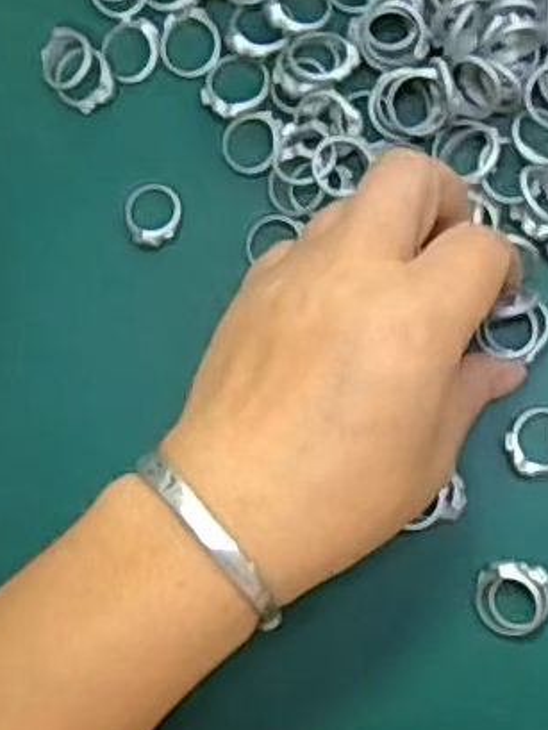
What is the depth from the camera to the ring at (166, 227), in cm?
34.0
